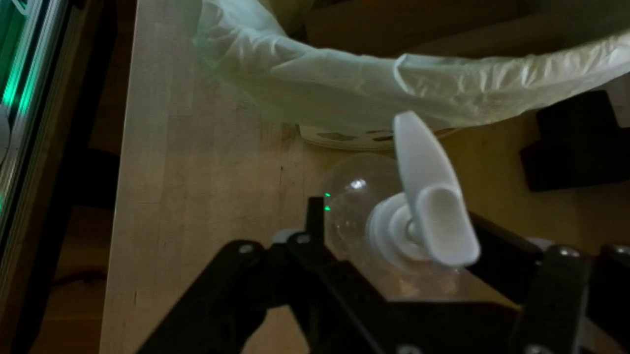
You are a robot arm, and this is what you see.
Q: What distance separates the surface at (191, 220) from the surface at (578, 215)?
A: Around 390 mm
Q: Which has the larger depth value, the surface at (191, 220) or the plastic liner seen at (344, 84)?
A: The surface at (191, 220)
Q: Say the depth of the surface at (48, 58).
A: Around 468 mm
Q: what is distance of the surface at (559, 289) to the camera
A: Around 94 mm
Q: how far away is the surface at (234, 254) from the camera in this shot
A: Around 111 mm
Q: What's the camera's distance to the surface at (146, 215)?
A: Around 353 mm
